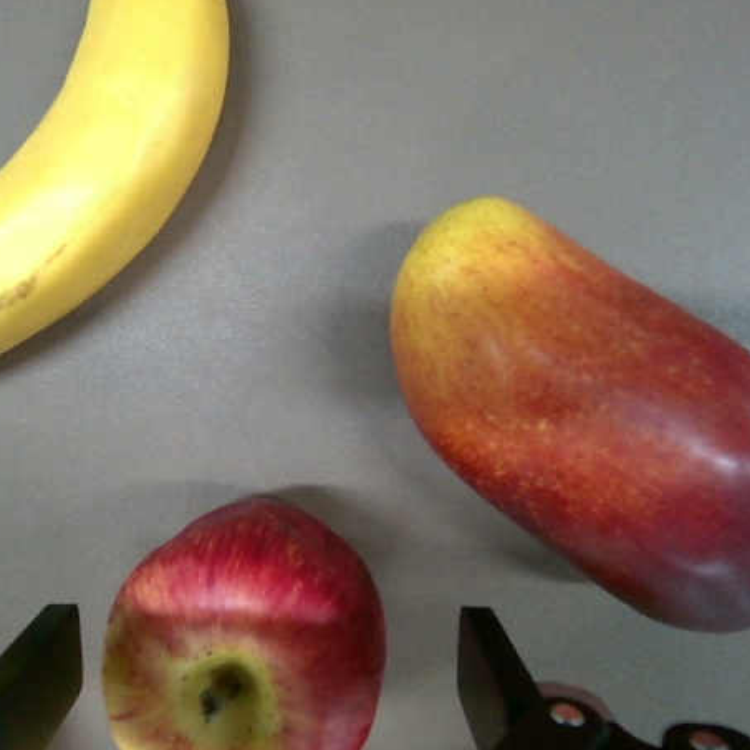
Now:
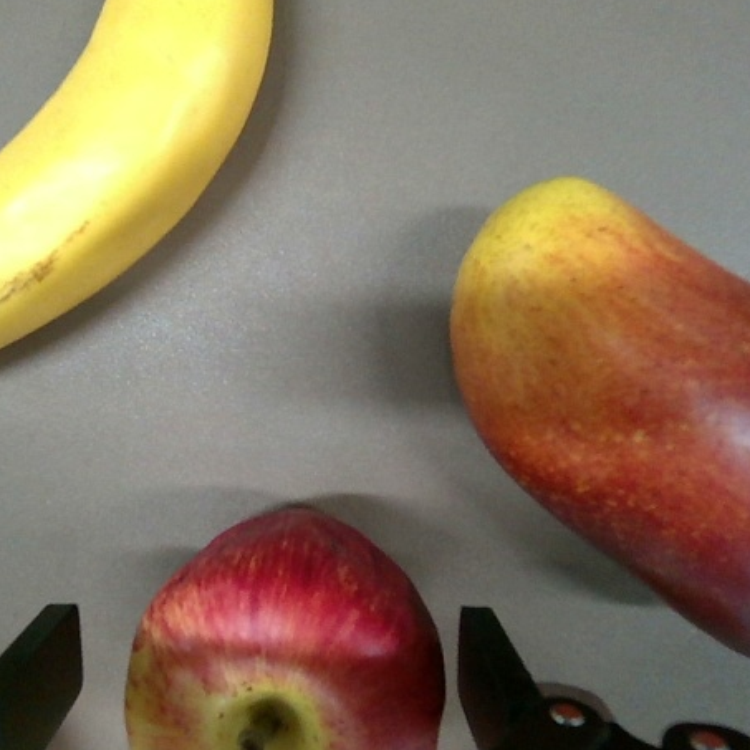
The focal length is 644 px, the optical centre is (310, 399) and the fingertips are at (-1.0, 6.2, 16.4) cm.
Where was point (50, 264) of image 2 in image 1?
[32, 282]
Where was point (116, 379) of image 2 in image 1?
[98, 385]
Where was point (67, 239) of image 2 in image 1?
[46, 260]
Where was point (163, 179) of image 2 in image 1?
[131, 206]
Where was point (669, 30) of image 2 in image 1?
[587, 60]
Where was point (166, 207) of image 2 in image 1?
[136, 230]
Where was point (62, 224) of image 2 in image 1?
[41, 247]
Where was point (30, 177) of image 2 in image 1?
[13, 207]
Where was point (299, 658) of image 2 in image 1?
[250, 624]
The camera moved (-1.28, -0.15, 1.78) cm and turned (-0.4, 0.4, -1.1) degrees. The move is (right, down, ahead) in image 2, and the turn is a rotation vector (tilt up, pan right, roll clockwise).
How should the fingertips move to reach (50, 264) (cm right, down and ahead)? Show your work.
Match in image 1: (32, 282)
Lens distortion: small
Without the rotation = (32, 282) rotated by (0.4, -0.4, 1.1) degrees = (29, 272)
Parallax in x = 29 - 50 = -21 px
Pixels from centre = 29 - 310 = -281 px
Depth = (focal length × move right - pixels from centre × move ahead) / parallax = (644 × (-1.28) - (-281) × 1.78) / (-21) = (-824.32 - (-500.18)) / (-21) = -324.14 / (-21) = 15.4 cm
Right of the camera = (x - centre x) × depth / focal length = (50 - 310) × 15.4 / 644 = -6.2 cm
Down from the camera = (y - centre y) × depth / focal length = (264 - 399) × 15.4 / 644 = -3.2 cm
From the fingertips = (right, down, depth) - fingertips = (-6.2, -3.2, 15.4) - (-1.0, 6.2, 16.4) = (-5.2, -9.4, -1.0) cm
Would the fingertips close on that exact spot? no
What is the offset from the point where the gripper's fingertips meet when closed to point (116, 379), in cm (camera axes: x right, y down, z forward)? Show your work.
Match in image 1: (98, 385)
Lens distortion: small
Without the rotation = (98, 385) rotated by (0.4, -0.4, 1.1) degrees = (93, 376)
Parallax in x = 93 - 116 = -23 px
Pixels from centre = 93 - 310 = -217 px
Depth = (focal length × move right - pixels from centre × move ahead) / parallax = (644 × (-1.28) - (-217) × 1.78) / (-23) = (-824.32 - (-386.26)) / (-23) = -438.06 / (-23) = 19.0 cm
Right of the camera = (x - centre x) × depth / focal length = (116 - 310) × 19.0 / 644 = -5.7 cm
Down from the camera = (y - centre y) × depth / focal length = (379 - 399) × 19.0 / 644 = -0.6 cm
From the fingertips = (right, down, depth) - fingertips = (-5.7, -0.6, 19.0) - (-1.0, 6.2, 16.4) = (-4.7, -6.8, 2.6) cm
Would the fingertips close on that exact spot? no
